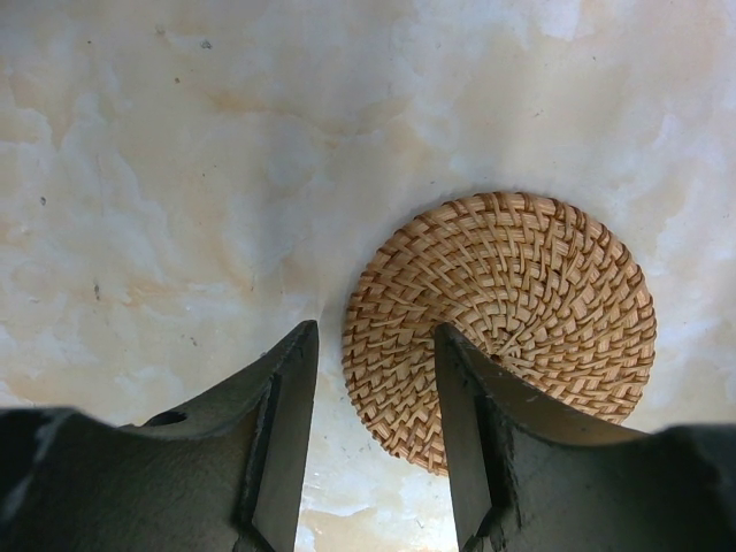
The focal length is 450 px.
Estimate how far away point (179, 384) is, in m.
0.166
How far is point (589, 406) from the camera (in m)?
0.156
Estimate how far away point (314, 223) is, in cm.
14.9
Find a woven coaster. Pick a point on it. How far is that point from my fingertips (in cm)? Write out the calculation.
Where the fingertips would meet: at (376, 334), depth ≈ 14.9 cm
Woven coaster: at (530, 276), depth ≈ 14.6 cm
Ahead = object depth - fingertip depth = 14.6 - 14.9 = -0.3 cm
Right of the fingertips ≈ 5.0 cm
Down from the fingertips ≈ -1.9 cm
Distance = √(ahead² + right² + down²) = √((-0.3)² + 5.0² + (-1.9)²) = 5.4 cm
